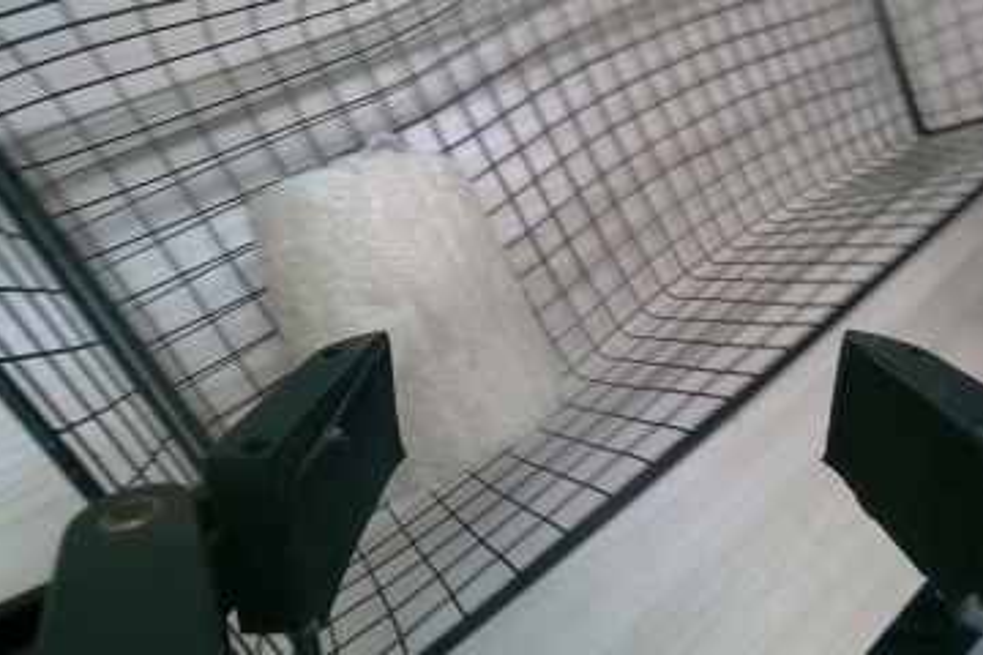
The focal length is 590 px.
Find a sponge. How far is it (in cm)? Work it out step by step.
Pixel: (380, 255)
Edge pixels: (328, 165), (478, 466)
Size in the image = √((478 - 328)² + (466 - 165)²) = 336 px
True size ≈ 7.5 cm
Depth = focal length × true size / size in the image = 590 × 7.5 / 336 = 13.2 cm
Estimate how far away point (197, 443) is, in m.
0.17
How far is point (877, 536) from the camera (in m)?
0.30
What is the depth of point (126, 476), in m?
0.16
